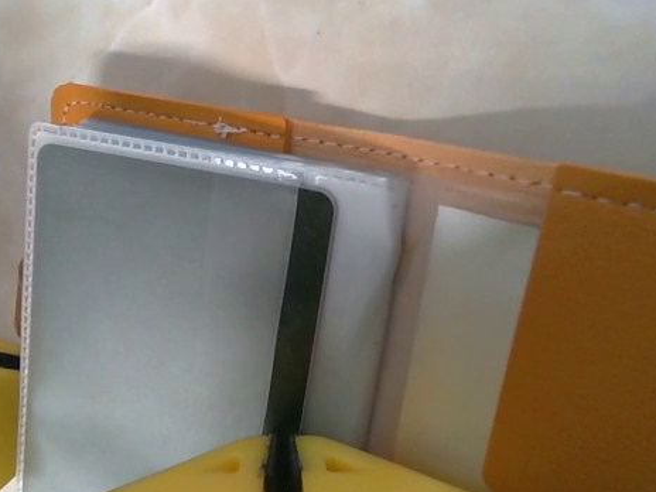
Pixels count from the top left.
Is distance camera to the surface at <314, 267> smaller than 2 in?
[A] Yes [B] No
B

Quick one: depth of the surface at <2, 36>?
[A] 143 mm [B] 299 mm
A

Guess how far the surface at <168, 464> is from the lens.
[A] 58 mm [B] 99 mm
B

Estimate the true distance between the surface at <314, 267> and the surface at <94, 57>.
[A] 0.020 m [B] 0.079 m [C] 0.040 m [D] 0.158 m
B

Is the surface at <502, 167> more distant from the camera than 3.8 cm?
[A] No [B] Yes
B

